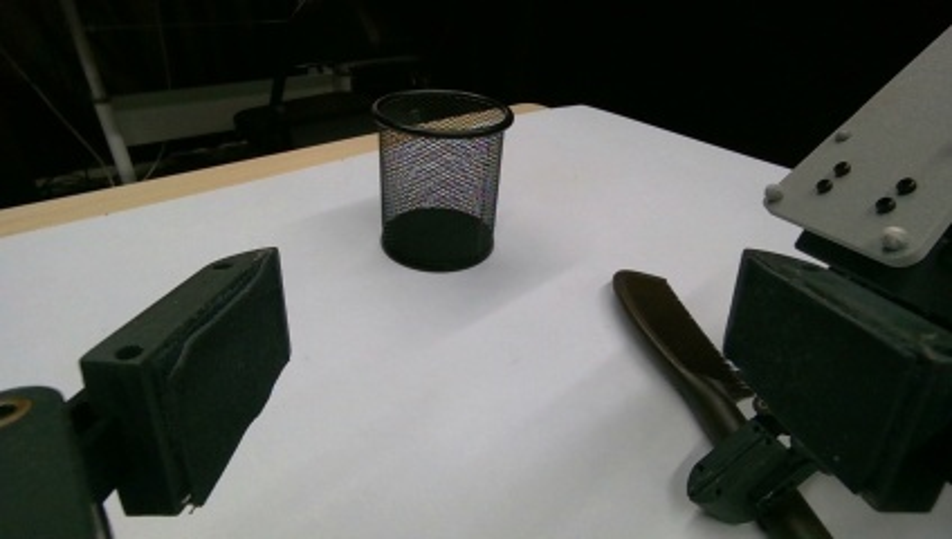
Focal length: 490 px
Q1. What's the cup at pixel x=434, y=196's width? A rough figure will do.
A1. 8 centimeters

